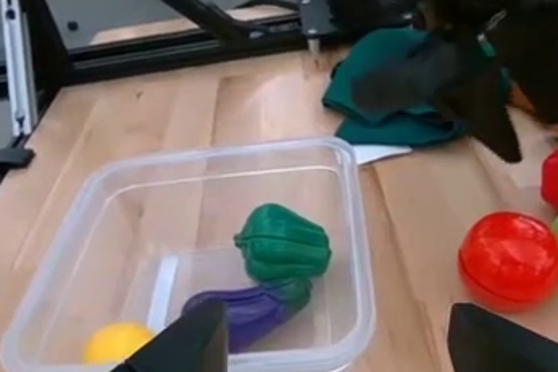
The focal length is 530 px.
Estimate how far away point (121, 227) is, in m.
0.36
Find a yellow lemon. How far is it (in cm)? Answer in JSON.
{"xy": [116, 342], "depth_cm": 26.0}
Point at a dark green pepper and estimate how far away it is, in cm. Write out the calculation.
Location: (281, 240)
Edge pixels: (236, 245), (328, 237)
Size in the image = √((328 − 236)² + (245 − 237)²) = 92 px
Actual size ≈ 5.5 cm
Distance = focal length × actual size / size in the image = 530 × 5.5 / 92 = 31.7 cm
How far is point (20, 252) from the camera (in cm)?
39.6
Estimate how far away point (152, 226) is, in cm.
36.8
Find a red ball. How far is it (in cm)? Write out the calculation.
Location: (510, 252)
Edge pixels: (511, 213), (511, 311)
Size in the image = 311 − 213 = 98 px
Actual size ≈ 5.3 cm
Distance = focal length × actual size / size in the image = 530 × 5.3 / 98 = 28.7 cm
